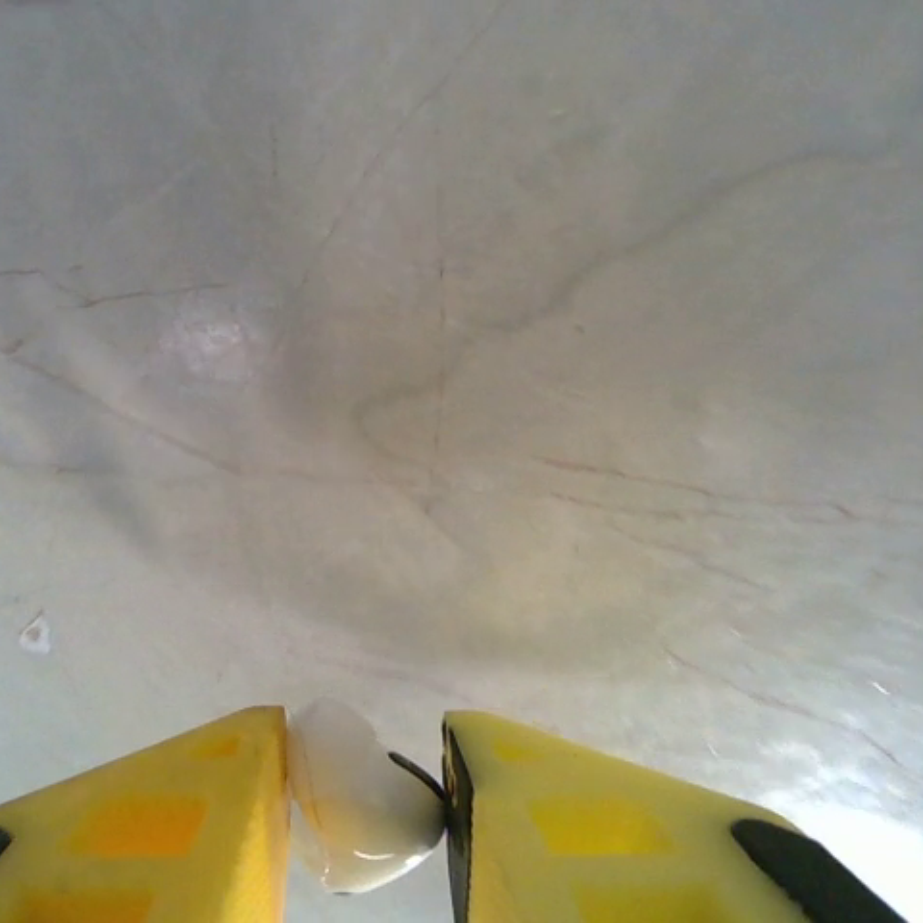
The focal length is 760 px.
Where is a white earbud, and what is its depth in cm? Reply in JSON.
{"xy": [360, 798], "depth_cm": 8.6}
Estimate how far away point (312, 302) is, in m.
0.077
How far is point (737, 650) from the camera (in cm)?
9.0
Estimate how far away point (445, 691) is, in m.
0.107
